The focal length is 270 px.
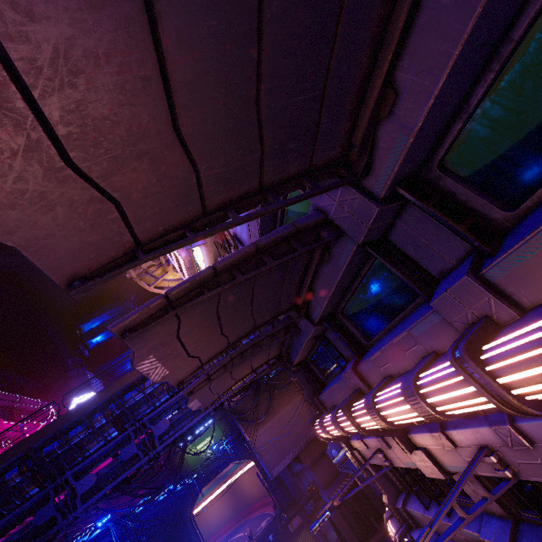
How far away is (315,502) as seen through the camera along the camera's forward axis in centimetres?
3744

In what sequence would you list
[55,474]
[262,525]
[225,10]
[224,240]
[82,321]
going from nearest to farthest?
[225,10], [224,240], [55,474], [262,525], [82,321]

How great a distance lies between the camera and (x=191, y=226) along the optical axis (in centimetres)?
332

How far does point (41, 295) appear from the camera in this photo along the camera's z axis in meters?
67.0

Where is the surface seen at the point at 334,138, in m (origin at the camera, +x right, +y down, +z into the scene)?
(0.88, -1.83, 3.75)

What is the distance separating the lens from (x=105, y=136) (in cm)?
208

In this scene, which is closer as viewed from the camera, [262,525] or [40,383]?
[262,525]

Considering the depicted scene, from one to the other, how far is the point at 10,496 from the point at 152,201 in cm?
2480

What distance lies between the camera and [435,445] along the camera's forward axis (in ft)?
20.8

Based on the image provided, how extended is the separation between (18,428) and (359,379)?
50196 mm

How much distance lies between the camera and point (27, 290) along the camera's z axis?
61938mm

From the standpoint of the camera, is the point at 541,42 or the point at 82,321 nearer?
the point at 541,42

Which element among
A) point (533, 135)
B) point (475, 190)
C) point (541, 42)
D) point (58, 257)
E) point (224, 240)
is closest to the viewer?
point (58, 257)

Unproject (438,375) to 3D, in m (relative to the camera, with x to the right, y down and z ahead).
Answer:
(2.48, 1.55, 4.02)

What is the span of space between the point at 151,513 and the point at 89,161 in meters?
38.9

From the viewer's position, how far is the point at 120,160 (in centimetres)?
227

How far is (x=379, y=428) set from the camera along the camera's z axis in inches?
276

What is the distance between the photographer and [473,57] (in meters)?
2.80

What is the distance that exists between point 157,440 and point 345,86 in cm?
2221

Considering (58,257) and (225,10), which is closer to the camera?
(225,10)

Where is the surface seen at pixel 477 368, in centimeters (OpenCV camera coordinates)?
(246, 117, 323)

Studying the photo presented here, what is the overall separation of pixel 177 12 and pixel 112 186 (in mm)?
1380

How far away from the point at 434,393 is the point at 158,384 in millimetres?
19973
